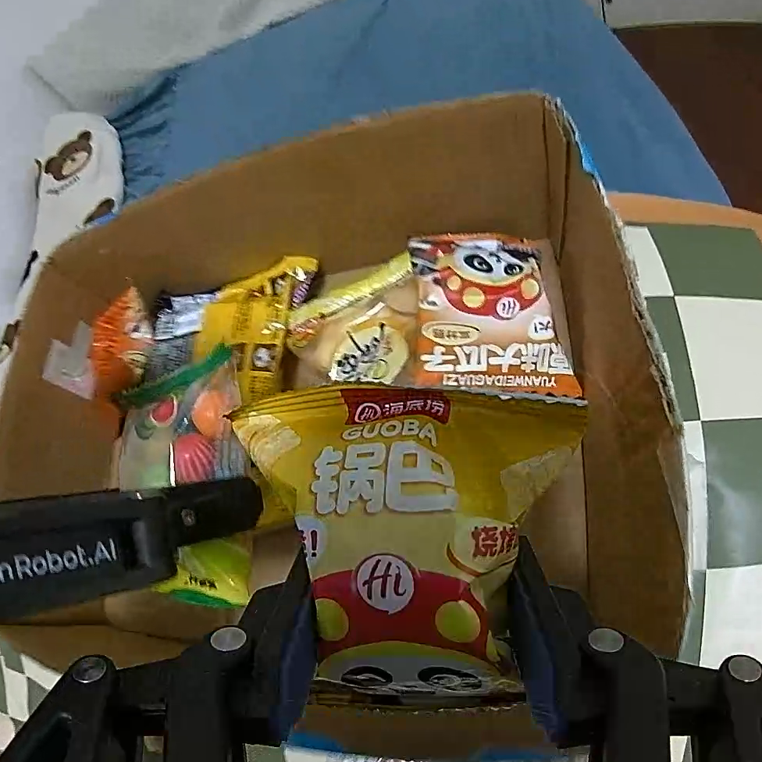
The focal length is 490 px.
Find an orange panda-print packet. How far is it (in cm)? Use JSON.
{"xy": [493, 319], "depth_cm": 22.2}
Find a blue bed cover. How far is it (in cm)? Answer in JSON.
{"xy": [419, 42], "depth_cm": 78.1}
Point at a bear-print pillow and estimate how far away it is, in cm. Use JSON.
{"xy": [76, 167], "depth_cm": 93.4}
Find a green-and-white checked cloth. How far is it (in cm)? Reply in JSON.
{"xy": [755, 378], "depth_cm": 21.2}
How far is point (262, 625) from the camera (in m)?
0.078
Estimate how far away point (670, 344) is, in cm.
23.1
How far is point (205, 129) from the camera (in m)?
0.940
